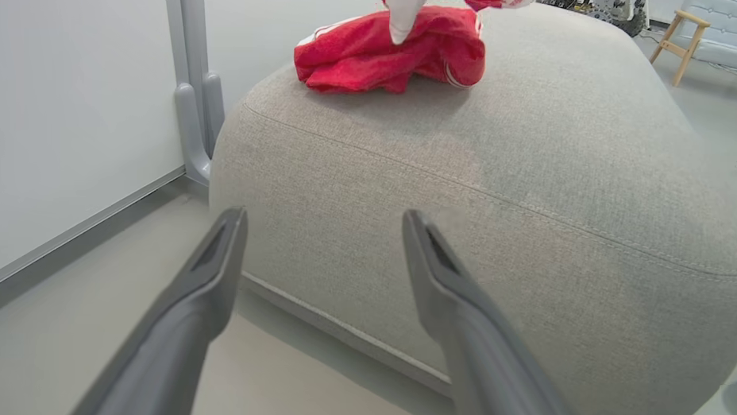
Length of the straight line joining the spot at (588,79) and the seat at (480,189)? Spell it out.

three hundred thirteen millimetres

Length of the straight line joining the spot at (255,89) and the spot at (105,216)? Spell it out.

three hundred sixty-eight millimetres

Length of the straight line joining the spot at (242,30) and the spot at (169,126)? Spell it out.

two hundred forty-two millimetres

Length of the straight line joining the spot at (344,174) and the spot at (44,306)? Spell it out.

five hundred five millimetres

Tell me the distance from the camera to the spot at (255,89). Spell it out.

four hundred forty-one millimetres

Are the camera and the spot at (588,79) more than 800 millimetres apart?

nope

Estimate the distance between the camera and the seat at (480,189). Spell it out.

three hundred fifty-two millimetres

